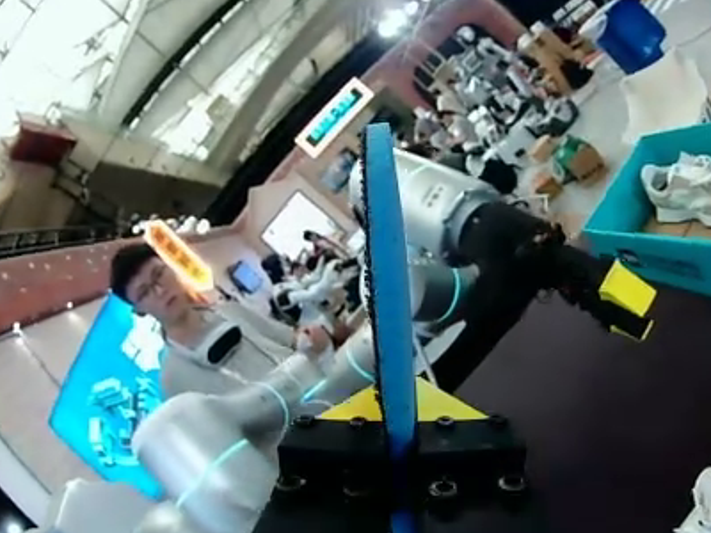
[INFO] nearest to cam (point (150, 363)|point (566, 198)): point (150, 363)
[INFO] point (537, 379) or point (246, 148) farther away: point (246, 148)
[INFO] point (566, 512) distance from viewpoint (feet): 1.4
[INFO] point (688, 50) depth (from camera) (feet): 6.7
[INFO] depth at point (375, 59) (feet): 21.9
